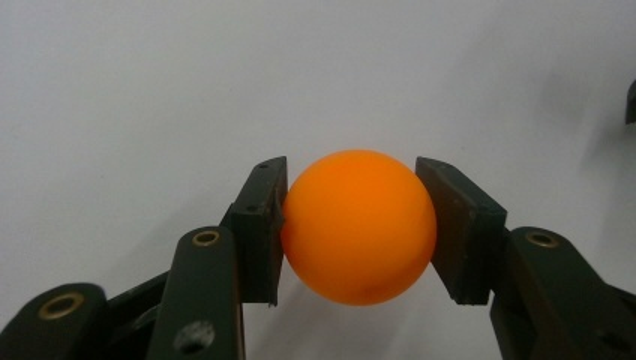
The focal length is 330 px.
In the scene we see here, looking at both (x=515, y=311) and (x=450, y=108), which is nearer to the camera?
(x=515, y=311)

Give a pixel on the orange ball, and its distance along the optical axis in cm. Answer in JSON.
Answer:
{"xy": [357, 225], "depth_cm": 8.1}

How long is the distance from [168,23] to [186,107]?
70mm

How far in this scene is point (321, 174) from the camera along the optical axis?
89 millimetres

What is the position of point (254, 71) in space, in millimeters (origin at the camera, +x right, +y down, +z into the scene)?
(-35, -61, 184)

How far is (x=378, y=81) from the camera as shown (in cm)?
19.0

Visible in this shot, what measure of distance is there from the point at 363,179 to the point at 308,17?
6.60 inches

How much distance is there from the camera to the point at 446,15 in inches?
9.03

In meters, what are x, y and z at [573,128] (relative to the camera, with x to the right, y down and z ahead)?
(0.149, -0.030, 0.187)

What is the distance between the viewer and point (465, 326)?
12.6 centimetres

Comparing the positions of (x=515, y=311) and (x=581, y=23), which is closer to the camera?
(x=515, y=311)

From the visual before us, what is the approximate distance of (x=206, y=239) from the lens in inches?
2.93

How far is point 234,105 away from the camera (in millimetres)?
170

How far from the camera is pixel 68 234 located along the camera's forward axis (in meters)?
0.13

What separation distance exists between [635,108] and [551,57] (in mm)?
76

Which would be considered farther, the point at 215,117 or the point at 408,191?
the point at 215,117

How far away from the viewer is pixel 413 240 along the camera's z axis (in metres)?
0.08

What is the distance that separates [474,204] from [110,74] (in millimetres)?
188
